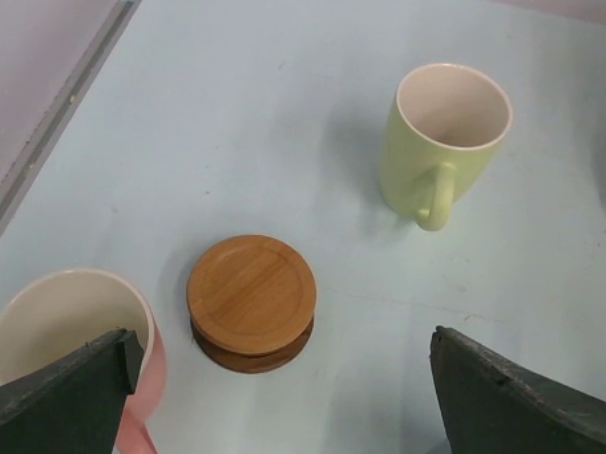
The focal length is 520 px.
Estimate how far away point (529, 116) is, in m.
0.493
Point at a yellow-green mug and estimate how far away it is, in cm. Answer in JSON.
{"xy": [451, 112], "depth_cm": 39.6}
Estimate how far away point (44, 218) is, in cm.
41.3
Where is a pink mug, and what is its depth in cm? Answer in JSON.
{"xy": [67, 308], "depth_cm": 29.6}
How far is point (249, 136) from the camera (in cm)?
46.3
